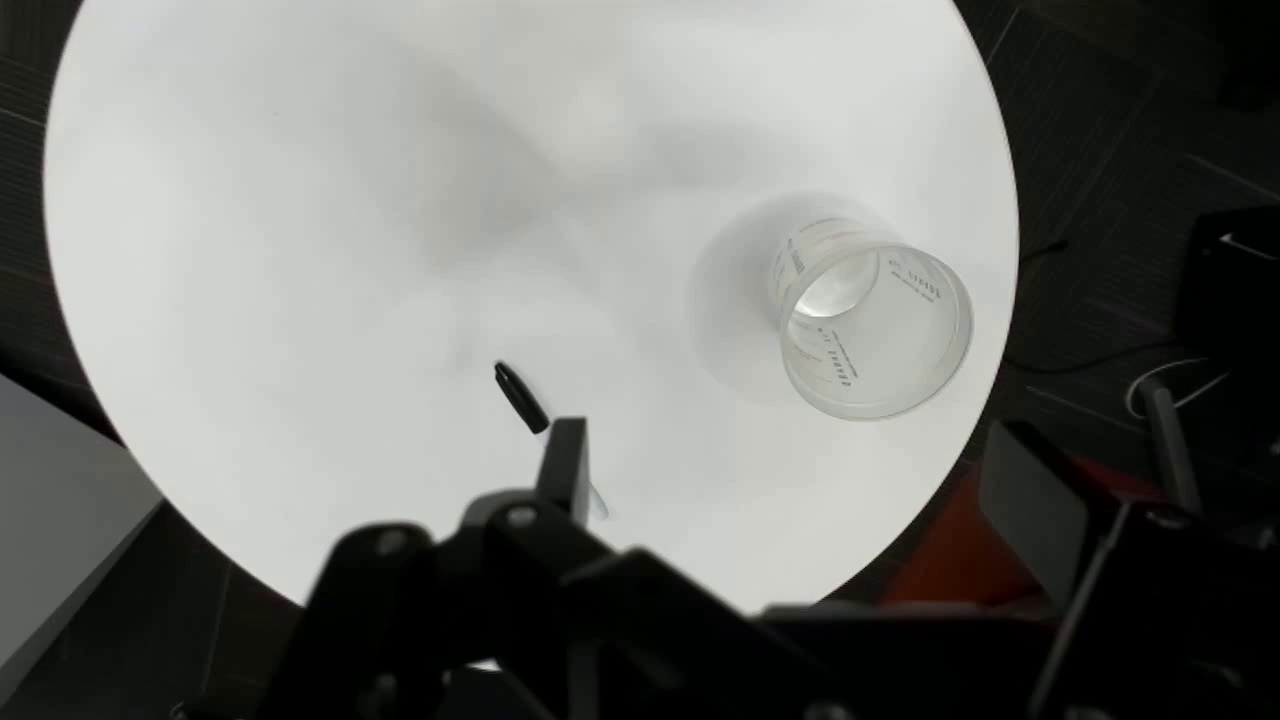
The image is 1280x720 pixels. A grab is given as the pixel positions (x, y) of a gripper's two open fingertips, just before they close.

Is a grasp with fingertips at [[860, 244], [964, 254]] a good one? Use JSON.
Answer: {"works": false, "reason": "finger_hits_object"}

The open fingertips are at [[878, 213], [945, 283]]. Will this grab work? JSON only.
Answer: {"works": false, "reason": "finger_hits_object"}

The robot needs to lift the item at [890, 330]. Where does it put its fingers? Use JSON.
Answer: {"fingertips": [[760, 280], [820, 296]]}

